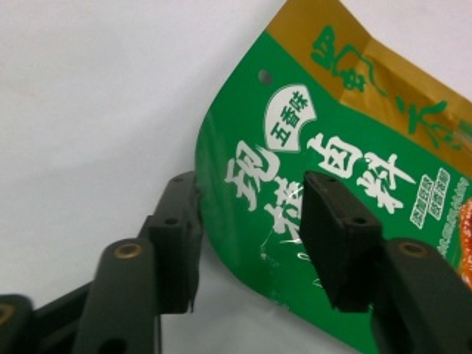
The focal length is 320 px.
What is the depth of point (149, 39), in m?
0.152
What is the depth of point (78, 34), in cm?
14.3
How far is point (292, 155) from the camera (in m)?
0.144
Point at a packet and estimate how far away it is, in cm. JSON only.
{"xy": [326, 106], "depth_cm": 15.8}
